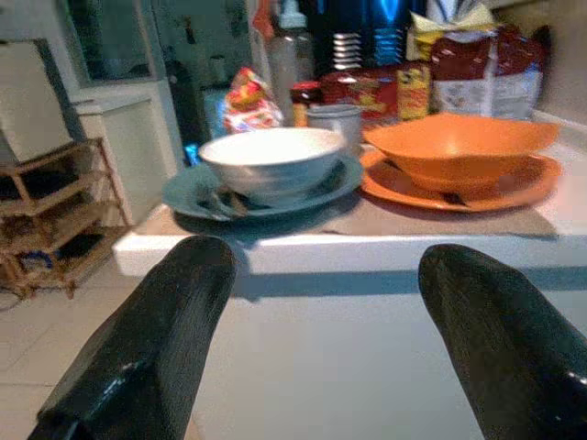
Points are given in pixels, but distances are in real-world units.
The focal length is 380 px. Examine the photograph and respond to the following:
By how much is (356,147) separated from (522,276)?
484 mm

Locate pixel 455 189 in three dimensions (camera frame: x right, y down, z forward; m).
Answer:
(0.167, -0.033, 0.394)

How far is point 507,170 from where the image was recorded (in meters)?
0.363

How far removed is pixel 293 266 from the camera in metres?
0.354

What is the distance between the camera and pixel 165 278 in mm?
76

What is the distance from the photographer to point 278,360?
440 mm

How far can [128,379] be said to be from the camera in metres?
0.056

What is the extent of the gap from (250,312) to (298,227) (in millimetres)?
114

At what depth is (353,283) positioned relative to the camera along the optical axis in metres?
0.374

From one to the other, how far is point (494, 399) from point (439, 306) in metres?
0.027

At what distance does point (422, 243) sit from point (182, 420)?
0.958ft

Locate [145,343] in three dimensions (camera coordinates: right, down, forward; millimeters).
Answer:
(-25, 20, 60)

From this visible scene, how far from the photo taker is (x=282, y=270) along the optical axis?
1.171 ft

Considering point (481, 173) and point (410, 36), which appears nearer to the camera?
point (481, 173)

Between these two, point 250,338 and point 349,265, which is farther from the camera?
point 250,338

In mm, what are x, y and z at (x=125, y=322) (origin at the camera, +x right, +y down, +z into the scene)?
(-30, 18, 64)

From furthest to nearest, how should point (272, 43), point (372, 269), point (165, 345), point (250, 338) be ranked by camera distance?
1. point (272, 43)
2. point (250, 338)
3. point (372, 269)
4. point (165, 345)

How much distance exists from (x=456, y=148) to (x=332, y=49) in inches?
17.03

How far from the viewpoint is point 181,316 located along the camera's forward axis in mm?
68

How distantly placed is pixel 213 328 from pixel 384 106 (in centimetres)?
60.9

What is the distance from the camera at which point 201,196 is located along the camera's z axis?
427 millimetres

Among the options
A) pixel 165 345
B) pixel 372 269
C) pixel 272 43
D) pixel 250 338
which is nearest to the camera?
pixel 165 345

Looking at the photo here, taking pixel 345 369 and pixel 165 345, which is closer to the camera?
pixel 165 345
